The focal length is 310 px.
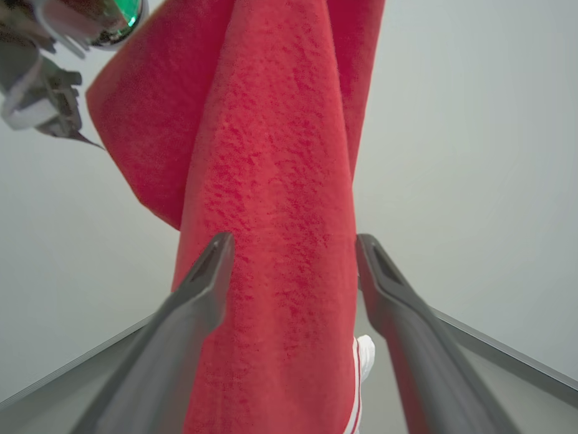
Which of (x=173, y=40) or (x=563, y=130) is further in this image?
(x=563, y=130)

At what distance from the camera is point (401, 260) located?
68.0 centimetres

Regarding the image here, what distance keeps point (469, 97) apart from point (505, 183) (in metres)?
0.153

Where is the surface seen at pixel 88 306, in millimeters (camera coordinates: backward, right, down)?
(-529, -354, 159)

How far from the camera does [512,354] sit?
591 millimetres

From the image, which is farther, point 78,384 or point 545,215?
point 78,384

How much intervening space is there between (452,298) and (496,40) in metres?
0.470

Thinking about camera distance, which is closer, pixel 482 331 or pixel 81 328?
pixel 81 328

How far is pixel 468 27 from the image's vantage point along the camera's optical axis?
0.457 m

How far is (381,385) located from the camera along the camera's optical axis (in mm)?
598

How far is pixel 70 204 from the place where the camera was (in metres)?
0.449

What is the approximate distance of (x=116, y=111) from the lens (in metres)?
0.135

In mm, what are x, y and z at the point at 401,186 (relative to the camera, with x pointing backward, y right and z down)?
(-624, 229, -61)

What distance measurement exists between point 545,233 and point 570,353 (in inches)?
8.99

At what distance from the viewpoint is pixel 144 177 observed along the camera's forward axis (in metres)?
0.145

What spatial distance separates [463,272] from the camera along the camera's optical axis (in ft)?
1.975

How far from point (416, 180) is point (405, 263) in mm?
189

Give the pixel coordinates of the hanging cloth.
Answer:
(271, 149)
